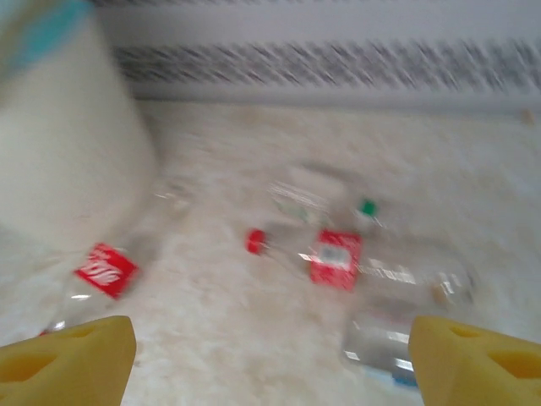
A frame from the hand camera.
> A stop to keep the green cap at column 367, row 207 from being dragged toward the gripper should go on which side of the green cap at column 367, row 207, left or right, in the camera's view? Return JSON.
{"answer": "left"}
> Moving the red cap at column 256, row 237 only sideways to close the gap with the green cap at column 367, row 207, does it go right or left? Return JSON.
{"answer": "right"}
